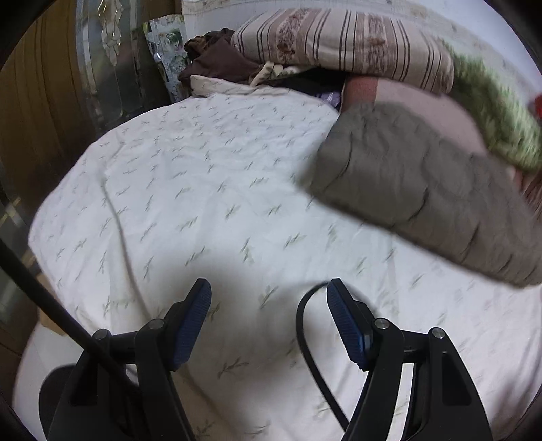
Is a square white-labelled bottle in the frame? No.
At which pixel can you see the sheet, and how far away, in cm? (x=203, y=190), 26.4 centimetres
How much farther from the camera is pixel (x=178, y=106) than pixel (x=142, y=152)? Approximately 18.0 centimetres.
